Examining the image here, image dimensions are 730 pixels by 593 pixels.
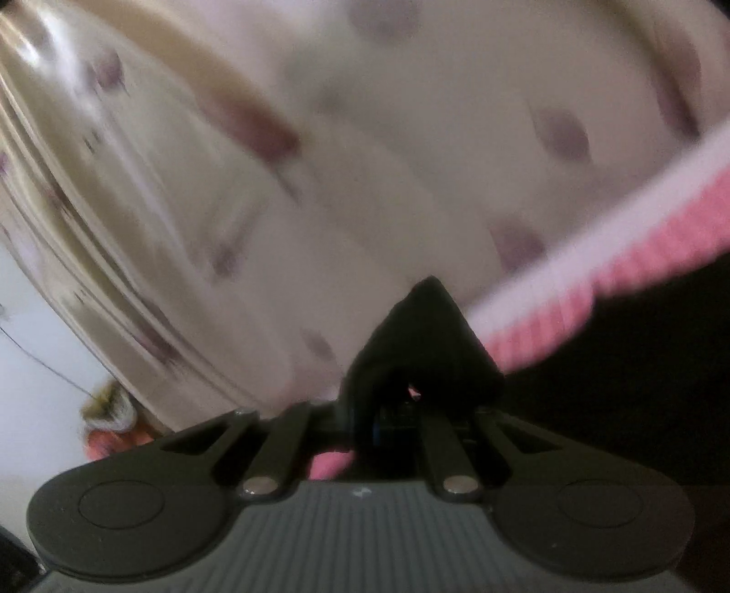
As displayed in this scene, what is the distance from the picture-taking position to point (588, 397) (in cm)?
19.8

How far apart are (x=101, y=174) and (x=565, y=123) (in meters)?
0.763

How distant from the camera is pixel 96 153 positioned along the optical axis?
0.480 m

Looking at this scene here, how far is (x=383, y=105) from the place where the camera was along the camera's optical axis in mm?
322

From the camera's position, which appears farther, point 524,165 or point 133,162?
point 133,162

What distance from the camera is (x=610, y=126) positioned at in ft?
0.803

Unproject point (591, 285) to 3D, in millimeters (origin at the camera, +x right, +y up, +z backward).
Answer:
(223, 16, -273)

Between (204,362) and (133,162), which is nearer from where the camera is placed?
(133,162)

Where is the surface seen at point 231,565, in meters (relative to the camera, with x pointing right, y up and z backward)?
(-0.018, -0.038, -0.035)

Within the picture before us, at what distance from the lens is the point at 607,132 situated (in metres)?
0.250

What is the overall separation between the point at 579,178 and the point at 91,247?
832mm

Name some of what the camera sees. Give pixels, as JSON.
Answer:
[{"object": "black garment", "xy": [424, 333]}]

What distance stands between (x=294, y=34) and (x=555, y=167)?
1.069ft

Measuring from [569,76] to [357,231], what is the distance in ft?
1.024

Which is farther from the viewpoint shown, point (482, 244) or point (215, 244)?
point (215, 244)

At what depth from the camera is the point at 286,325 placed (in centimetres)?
56.6

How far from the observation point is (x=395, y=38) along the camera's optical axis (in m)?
0.272

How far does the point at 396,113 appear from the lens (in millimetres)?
325
